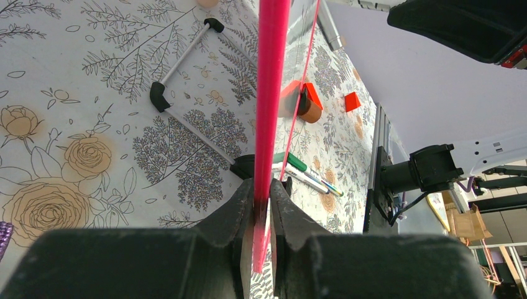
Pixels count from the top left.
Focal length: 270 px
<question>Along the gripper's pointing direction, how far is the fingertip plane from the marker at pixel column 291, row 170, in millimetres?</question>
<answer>115 mm</answer>
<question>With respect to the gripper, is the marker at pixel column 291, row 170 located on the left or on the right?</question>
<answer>right</answer>
